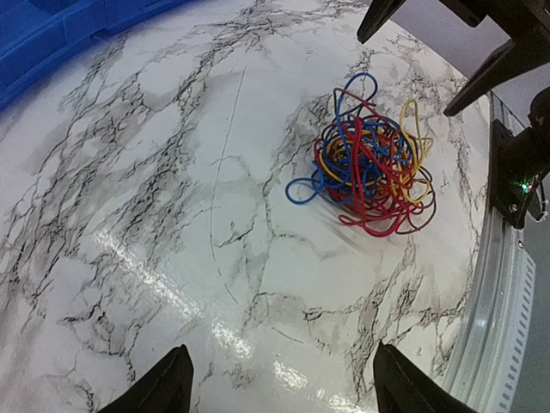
lateral offset of the blue plastic three-compartment bin at pixel [75, 21] from the gripper fingers (centimetres)? Roughly is fine. Return JSON. Use signs: + is left.

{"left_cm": 17}

Is the marble at pixel [155, 237] on the gripper's right or left side? Return JSON.

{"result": "left"}

How much reach is still needed along the approach axis to get level with the marble at pixel [155, 237] (centimetres)? Roughly is fine. Return JSON.

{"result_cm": 9}

Tell me whether the hand should shift up or down, as the wrist camera sees it, to point at the blue plastic three-compartment bin at pixel [75, 21]. Return JSON.

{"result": "up"}

